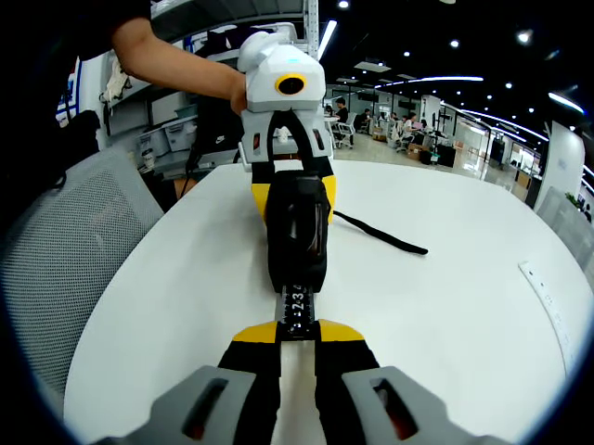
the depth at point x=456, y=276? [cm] 16.2cm
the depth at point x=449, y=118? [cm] 370.1cm
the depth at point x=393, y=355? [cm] 10.8cm
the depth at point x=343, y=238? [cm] 22.3cm
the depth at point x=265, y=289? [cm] 16.3cm
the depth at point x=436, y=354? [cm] 10.0cm
